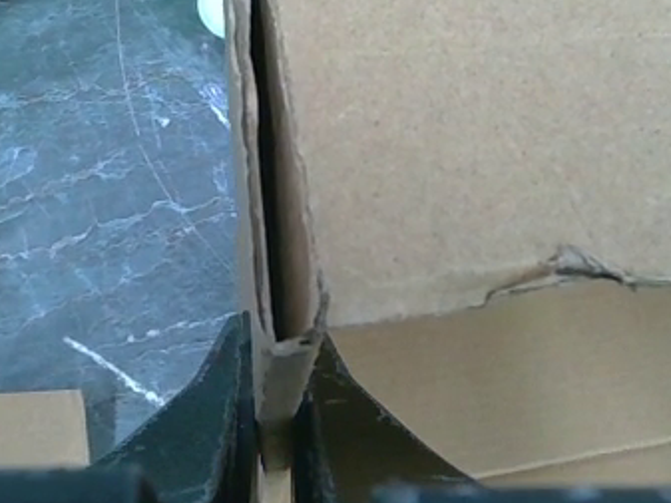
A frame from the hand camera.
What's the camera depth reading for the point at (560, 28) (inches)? 3.4 inches
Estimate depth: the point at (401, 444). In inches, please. 3.5 inches
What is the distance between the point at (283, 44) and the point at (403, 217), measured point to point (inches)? 0.9 inches
